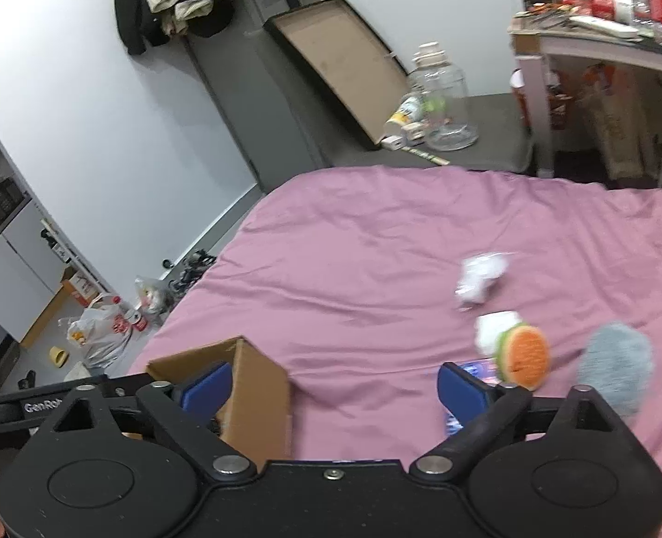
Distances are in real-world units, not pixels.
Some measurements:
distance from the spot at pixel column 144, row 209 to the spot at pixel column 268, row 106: 69cm
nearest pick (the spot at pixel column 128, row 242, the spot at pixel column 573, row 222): The spot at pixel column 573, row 222
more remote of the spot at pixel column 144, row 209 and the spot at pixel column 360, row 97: The spot at pixel column 144, row 209
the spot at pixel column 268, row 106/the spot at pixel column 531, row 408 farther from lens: The spot at pixel column 268, row 106
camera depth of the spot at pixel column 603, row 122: 55cm
